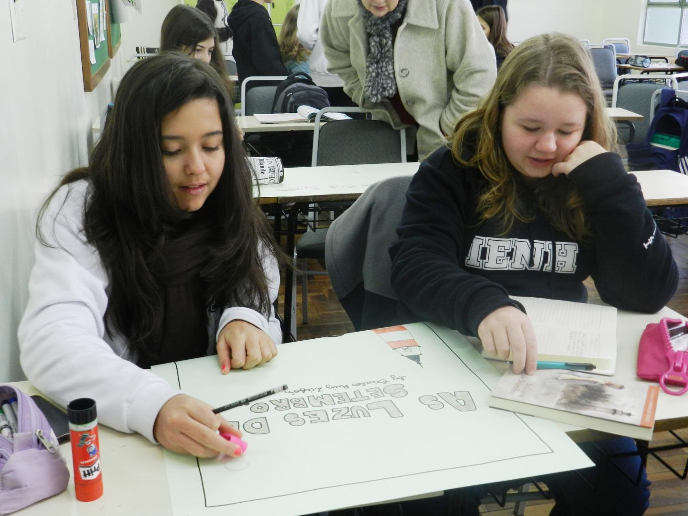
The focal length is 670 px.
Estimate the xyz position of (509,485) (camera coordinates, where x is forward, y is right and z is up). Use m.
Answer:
(1.04, 0.26, -0.36)

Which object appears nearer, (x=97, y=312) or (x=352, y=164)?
(x=97, y=312)

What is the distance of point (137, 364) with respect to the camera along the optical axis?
47.4 inches

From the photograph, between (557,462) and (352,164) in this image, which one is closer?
(557,462)

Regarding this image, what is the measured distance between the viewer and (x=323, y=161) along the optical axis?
9.43 ft

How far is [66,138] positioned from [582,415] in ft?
5.95

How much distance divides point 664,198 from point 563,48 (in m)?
1.05

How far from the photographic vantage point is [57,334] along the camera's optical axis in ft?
3.06

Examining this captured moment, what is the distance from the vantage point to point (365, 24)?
8.85 feet

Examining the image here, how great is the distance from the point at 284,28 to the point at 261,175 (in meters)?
2.99

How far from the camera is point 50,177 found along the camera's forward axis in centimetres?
175

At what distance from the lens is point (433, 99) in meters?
2.70

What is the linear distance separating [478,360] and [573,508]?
396mm

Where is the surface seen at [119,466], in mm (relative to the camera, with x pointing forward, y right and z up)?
(783, -264, -245)

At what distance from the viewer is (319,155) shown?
2867 millimetres

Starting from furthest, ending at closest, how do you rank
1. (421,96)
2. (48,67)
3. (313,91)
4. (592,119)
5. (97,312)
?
(313,91)
(421,96)
(48,67)
(592,119)
(97,312)

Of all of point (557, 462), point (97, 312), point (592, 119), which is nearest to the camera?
point (557, 462)

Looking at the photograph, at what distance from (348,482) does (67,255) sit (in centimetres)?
59

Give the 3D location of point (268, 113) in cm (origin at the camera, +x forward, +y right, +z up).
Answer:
(416, -47, 90)

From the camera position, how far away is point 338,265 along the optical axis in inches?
62.2

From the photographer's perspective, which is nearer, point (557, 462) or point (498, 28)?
point (557, 462)

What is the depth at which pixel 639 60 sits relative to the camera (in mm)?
7430

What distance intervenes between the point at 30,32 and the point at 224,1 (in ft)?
19.8
